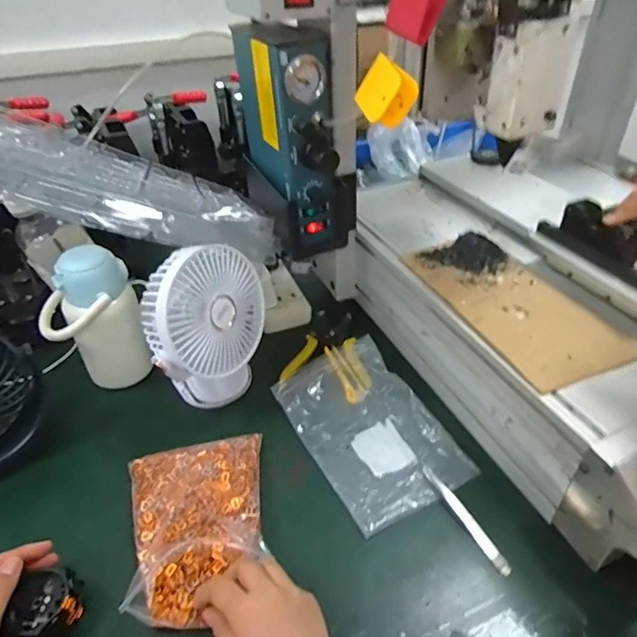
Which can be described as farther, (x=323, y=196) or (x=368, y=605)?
(x=323, y=196)

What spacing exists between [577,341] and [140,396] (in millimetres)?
513

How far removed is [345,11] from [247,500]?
19.89 inches

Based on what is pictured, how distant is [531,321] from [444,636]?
293 millimetres

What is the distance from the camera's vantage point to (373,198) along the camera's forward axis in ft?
2.358

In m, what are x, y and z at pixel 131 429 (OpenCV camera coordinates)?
(-0.231, 0.137, 0.585)

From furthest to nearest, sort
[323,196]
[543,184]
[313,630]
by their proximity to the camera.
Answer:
[543,184], [323,196], [313,630]

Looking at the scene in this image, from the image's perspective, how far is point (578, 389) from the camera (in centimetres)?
40.9

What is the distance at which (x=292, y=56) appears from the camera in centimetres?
47.8

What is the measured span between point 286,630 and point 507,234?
0.515 metres

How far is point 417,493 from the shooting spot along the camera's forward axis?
0.494m

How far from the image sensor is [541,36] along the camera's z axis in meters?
0.393

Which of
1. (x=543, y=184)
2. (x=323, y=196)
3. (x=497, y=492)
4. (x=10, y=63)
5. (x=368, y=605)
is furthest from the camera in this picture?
(x=10, y=63)

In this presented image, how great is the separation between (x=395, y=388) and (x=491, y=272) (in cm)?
17.7

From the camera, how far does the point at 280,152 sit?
54.6 cm

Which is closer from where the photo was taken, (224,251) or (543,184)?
(224,251)

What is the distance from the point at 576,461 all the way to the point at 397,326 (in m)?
0.266

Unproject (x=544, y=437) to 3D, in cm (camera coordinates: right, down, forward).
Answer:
(19.6, 10.3, 41.0)

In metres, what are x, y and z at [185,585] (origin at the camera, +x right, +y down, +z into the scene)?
(-0.119, 0.238, 0.422)

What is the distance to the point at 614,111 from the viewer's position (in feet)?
2.466

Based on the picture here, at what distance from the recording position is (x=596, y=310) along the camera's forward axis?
484mm

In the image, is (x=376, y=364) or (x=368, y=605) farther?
(x=376, y=364)

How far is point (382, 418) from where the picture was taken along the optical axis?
563 millimetres
